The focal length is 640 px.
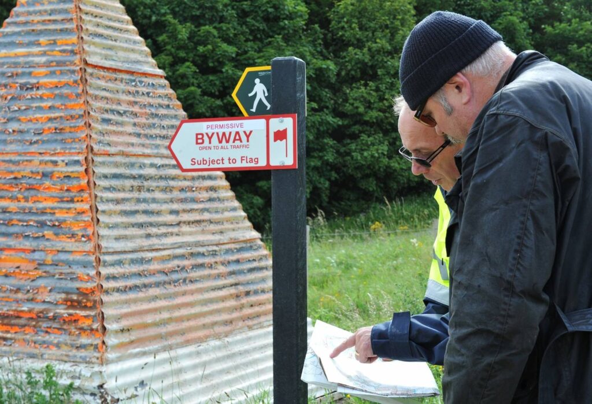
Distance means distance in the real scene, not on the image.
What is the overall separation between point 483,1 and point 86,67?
810 inches

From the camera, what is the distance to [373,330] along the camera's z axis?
2295mm

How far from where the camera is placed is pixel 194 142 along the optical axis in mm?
2672

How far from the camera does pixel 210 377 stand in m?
4.18

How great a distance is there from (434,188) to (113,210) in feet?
63.6

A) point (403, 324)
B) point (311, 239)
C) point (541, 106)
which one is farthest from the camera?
point (311, 239)

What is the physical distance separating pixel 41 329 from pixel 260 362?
1.49 m

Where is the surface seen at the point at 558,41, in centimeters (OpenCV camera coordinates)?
(920, -564, 2242)

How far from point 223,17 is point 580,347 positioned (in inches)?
659

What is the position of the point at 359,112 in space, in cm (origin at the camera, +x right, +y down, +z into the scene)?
(193, -268, 1927)

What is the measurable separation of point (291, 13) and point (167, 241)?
1483 cm

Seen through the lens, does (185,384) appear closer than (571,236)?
No

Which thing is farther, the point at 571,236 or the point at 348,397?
the point at 348,397

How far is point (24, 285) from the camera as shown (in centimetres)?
388

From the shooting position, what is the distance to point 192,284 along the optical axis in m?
4.33

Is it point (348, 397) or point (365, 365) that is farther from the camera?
point (348, 397)

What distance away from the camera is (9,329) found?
392cm

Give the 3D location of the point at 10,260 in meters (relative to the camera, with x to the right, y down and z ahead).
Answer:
(-1.76, 0.36, 3.94)

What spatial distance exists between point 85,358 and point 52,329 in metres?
0.29

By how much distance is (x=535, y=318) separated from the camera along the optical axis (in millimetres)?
1482

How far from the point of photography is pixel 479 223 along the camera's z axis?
1.53 meters

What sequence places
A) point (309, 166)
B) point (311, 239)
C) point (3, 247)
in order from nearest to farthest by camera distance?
1. point (3, 247)
2. point (311, 239)
3. point (309, 166)

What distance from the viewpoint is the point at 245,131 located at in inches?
102
